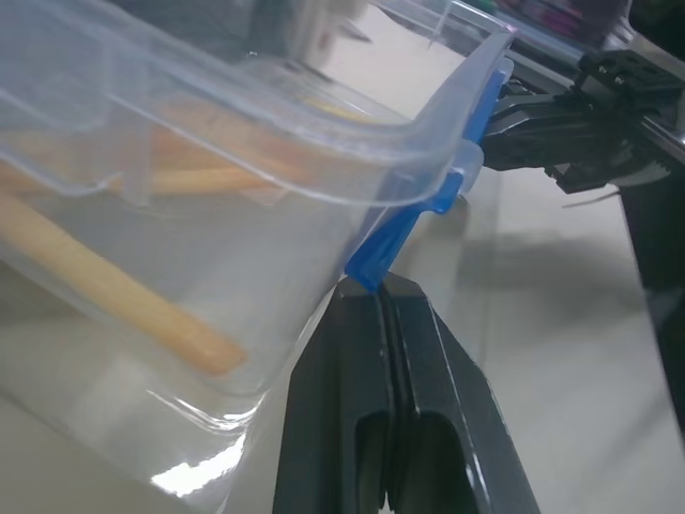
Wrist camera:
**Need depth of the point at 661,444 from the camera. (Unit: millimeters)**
167 mm

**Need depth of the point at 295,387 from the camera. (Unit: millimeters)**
66 mm

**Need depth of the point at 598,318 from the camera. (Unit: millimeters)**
211 mm

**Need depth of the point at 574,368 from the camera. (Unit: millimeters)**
180 mm

